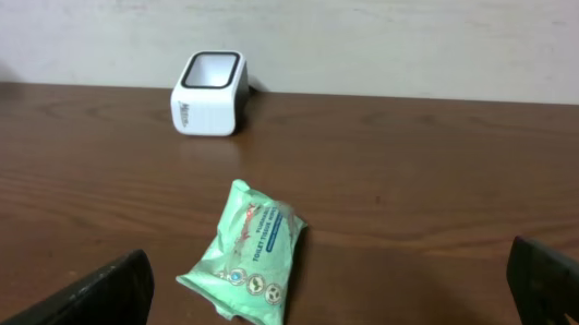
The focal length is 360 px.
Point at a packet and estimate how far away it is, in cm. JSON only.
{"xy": [243, 257], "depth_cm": 25.5}
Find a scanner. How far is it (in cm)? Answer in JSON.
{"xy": [208, 94], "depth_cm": 45.9}
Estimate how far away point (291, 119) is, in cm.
52.3
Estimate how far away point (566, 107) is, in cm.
54.5
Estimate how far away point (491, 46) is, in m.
0.53
